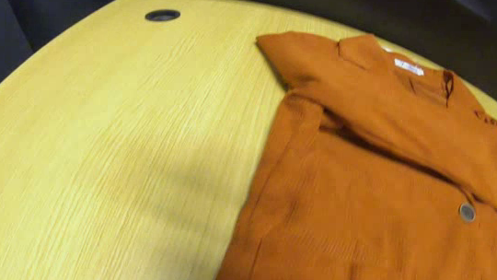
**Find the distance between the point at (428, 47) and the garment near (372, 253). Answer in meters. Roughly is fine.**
About 0.42 m

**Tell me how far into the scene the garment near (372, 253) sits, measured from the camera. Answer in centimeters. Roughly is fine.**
About 20 cm

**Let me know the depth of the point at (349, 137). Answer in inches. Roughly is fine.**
About 11 in

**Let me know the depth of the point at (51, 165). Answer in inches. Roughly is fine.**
About 9 in

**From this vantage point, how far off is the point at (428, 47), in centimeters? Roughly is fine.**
About 42 cm

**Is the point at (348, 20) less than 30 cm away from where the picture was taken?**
No

